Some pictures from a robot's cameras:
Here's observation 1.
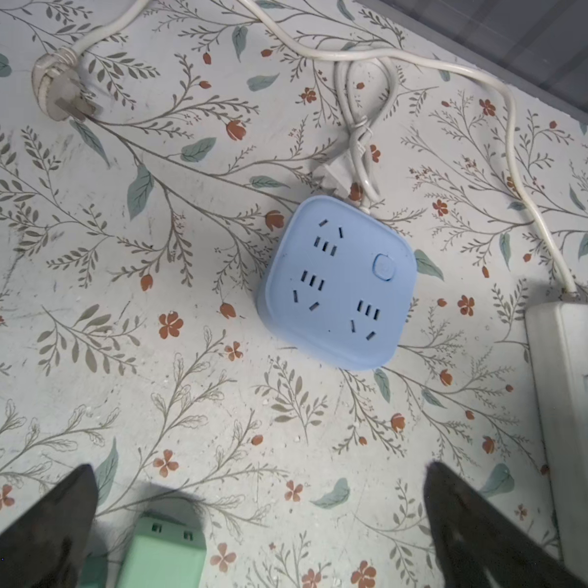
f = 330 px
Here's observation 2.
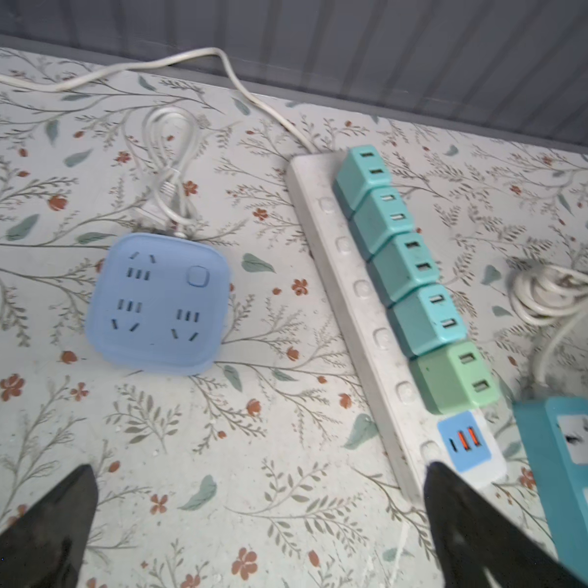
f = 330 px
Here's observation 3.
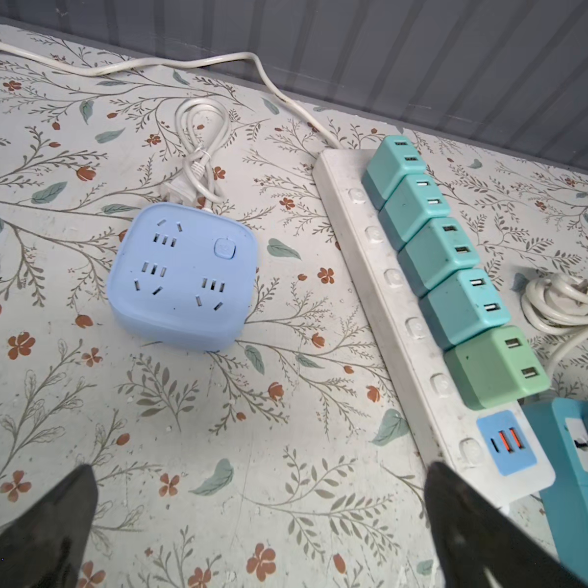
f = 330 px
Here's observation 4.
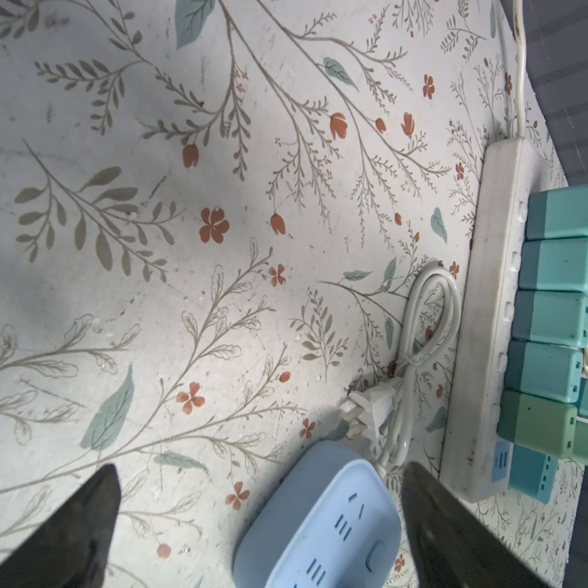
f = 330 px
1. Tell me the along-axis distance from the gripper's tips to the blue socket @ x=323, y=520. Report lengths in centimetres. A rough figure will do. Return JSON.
{"answer_cm": 5}
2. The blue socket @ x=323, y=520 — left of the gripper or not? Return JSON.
{"answer": false}
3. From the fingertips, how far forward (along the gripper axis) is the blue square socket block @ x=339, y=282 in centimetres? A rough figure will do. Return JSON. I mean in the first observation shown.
{"answer_cm": 14}
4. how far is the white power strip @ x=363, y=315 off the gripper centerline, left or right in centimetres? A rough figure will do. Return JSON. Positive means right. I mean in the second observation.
{"right_cm": 9}
